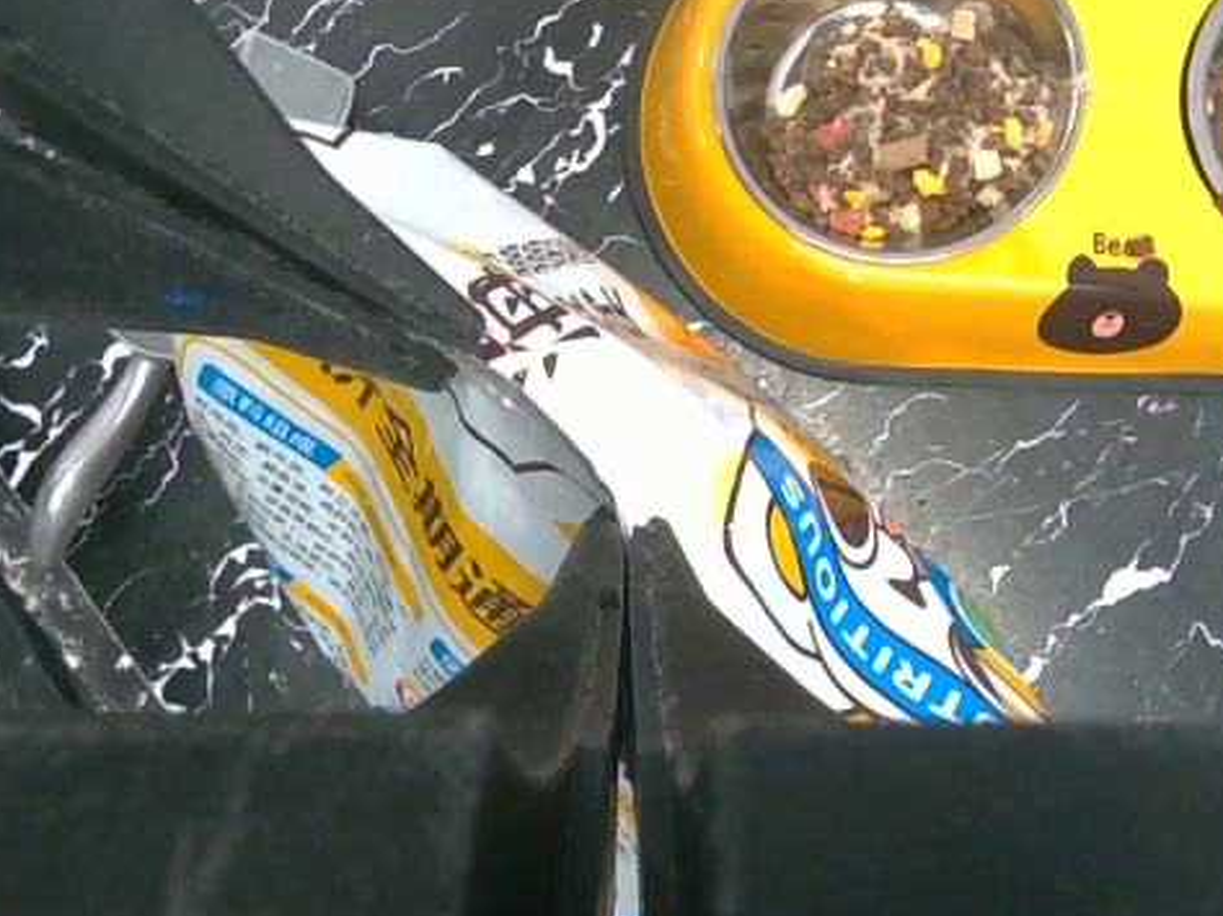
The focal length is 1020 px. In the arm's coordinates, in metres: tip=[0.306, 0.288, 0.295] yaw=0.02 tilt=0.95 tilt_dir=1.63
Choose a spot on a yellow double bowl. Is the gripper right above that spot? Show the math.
Yellow double bowl: pixel (1138, 267)
Going straight down, the gripper lands at: (680, 514)
Error right in the image ≈ 0.171 m
Error up in the image ≈ 0.092 m
Image right, in the arm's axes = (cos(yaw), sin(yaw)) = (cos(0.02), sin(0.02)) = (1.000, 0.020)
Image up, in the arm's axes = (-sin(yaw), cos(yaw)) = (-0.020, 1.000)
Move = error right × image right + error up × image up = 0.171 × (1.000, 0.020) + 0.092 × (-0.020, 1.000) = (0.169, 0.095) m
New position = tip + move = (0.306, 0.288) + (0.169, 0.095) = (0.475, 0.383) m
Distance to move = √(0.169² + 0.095²) = 0.194 m
Lined up (within 0.02 m)? 0.194 ≥ 0.02, so no
